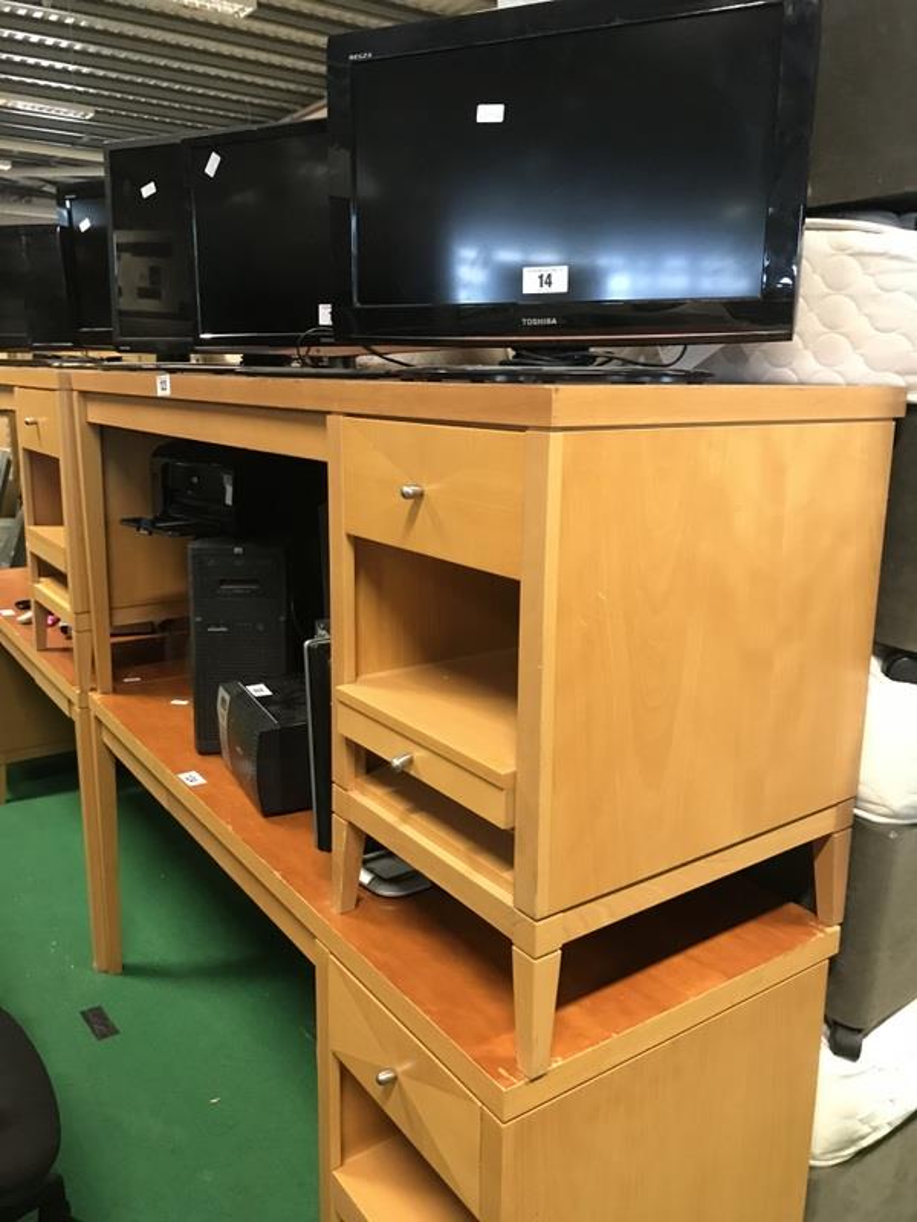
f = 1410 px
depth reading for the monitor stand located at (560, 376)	1.76 m
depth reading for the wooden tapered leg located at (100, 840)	3.14 m
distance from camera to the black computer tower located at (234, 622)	2.77 m
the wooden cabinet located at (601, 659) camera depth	1.72 m
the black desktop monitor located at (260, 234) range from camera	2.80 m
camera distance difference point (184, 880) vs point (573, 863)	1.98 m
